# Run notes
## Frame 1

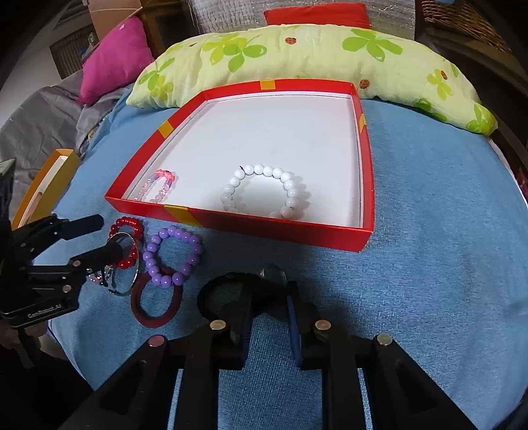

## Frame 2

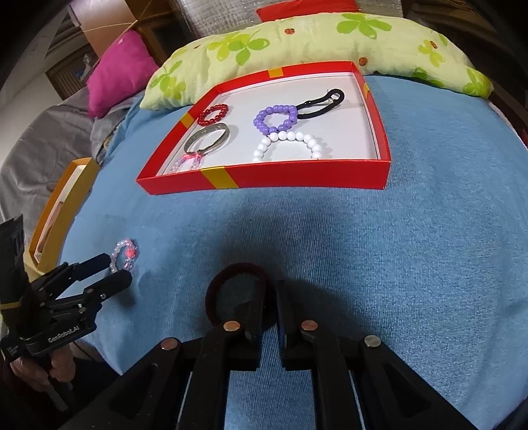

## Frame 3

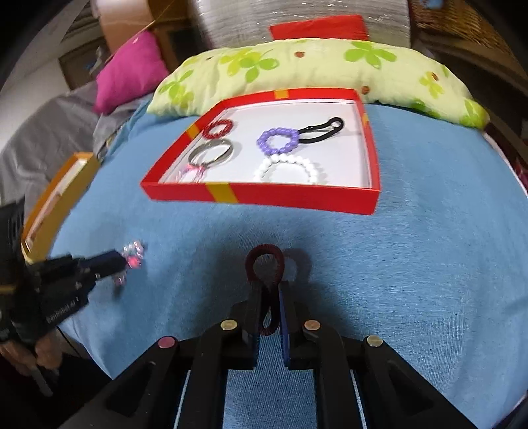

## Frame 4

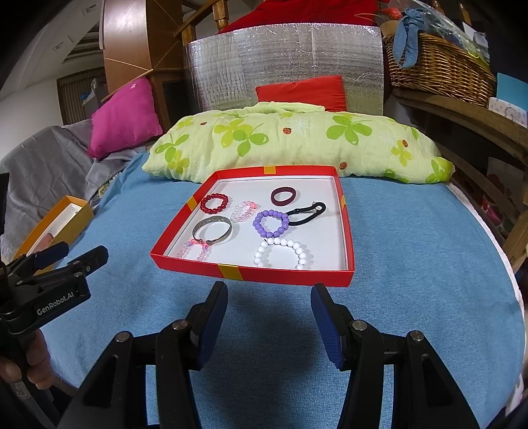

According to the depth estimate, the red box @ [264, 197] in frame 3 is 177 mm from the camera.
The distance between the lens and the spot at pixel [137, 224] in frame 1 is 177 mm.
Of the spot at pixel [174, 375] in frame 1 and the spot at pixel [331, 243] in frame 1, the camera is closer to the spot at pixel [174, 375] in frame 1.
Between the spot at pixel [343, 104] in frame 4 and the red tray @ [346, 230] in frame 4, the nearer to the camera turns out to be the red tray @ [346, 230] in frame 4.
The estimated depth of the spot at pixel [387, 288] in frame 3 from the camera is 121 mm.
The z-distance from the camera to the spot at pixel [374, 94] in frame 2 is 207 mm.
